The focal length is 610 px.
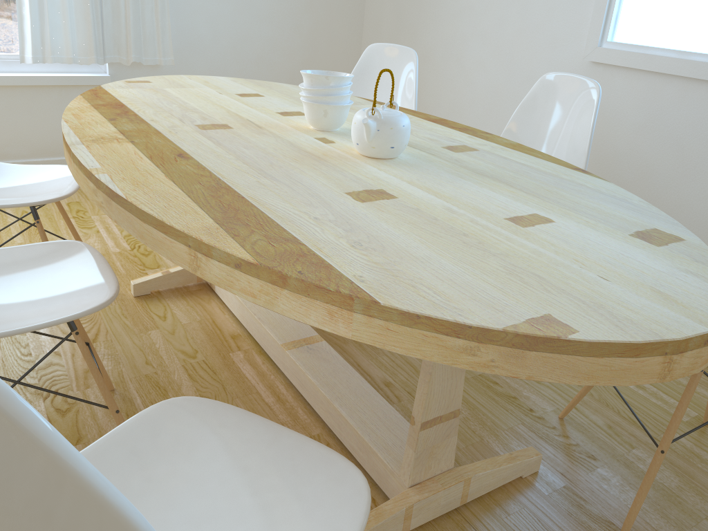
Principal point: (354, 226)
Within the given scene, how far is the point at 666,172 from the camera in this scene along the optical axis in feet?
8.38

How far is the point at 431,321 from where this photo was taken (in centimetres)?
78

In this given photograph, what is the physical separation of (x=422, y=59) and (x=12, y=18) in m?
2.28

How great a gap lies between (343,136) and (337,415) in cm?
75

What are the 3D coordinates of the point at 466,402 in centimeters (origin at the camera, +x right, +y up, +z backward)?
(33, -52, -181)

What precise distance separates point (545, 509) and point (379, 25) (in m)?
3.34

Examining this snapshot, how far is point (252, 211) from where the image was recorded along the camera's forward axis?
3.55 ft

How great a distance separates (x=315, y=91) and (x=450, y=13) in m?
2.14

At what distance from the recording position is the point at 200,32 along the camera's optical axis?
3667 millimetres

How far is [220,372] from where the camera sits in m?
1.85

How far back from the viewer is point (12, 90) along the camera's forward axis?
3.25 m

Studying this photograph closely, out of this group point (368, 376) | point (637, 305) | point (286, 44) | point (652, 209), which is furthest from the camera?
point (286, 44)

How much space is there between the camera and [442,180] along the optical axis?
1.36 m

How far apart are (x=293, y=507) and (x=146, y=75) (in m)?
3.25

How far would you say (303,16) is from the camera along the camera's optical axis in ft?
13.1

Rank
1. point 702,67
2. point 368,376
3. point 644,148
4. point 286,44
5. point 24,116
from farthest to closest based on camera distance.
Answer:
point 286,44, point 24,116, point 644,148, point 702,67, point 368,376

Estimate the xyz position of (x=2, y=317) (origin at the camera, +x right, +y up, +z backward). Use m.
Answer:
(-0.69, -0.18, -1.19)

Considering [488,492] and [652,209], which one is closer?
[652,209]

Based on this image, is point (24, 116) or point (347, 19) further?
point (347, 19)

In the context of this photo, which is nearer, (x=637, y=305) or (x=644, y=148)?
(x=637, y=305)

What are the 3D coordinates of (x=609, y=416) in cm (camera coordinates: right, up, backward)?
(75, -56, -180)

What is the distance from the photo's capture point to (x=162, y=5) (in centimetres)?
342

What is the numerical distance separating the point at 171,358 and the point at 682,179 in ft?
6.86
